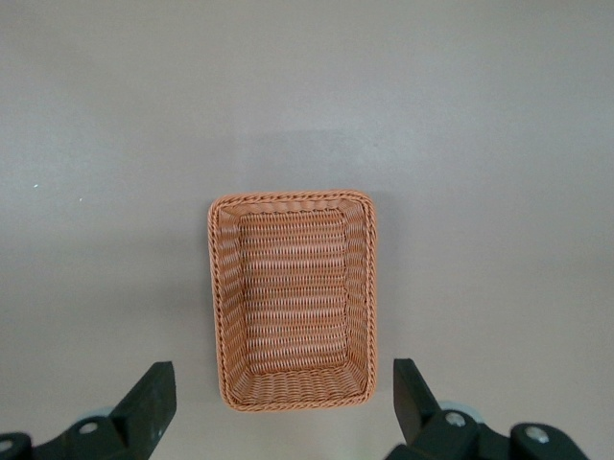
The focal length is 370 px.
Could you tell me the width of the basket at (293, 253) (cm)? Just about 24.1cm.
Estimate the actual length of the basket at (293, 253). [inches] Somewhere around 13.3in.
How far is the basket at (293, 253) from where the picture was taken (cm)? 60.3cm from the camera.
